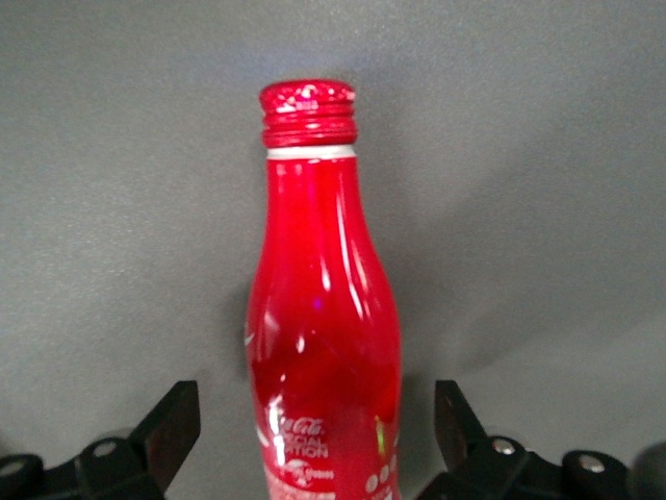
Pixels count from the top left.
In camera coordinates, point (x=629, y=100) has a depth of 0.14 metres.
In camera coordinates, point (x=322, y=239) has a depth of 0.12 metres.
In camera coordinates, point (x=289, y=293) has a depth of 0.13 metres.
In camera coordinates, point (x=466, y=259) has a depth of 0.15 metres.
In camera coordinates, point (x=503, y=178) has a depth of 0.15 metres.
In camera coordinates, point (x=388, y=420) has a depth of 0.14 metres.
